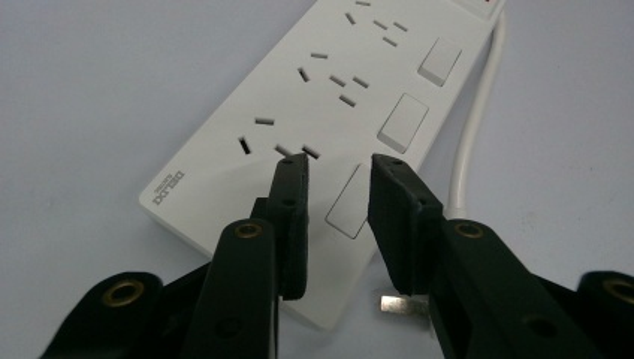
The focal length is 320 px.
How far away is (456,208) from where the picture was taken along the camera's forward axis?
0.456 feet

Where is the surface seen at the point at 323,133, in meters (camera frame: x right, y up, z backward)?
(0.004, 0.019, -0.139)

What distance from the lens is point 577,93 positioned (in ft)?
0.651

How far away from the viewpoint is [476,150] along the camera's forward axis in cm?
17.1

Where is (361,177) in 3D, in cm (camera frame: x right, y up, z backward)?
(1.9, 0.1, -13.4)

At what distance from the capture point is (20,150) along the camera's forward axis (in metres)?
0.142

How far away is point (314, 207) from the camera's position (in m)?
0.127

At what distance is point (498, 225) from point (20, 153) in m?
0.223

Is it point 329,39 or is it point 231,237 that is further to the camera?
point 329,39

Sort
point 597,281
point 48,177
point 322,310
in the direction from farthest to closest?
point 48,177 → point 322,310 → point 597,281

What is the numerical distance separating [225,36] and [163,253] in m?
0.120

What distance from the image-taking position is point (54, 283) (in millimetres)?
126

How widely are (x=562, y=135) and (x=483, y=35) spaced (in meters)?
0.075

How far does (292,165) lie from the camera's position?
0.321ft

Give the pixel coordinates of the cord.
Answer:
[474,127]

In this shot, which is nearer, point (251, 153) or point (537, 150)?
point (251, 153)

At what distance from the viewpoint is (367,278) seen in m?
0.144

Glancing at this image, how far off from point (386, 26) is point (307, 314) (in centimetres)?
14.3

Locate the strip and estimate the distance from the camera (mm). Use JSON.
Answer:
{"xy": [299, 112], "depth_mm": 141}
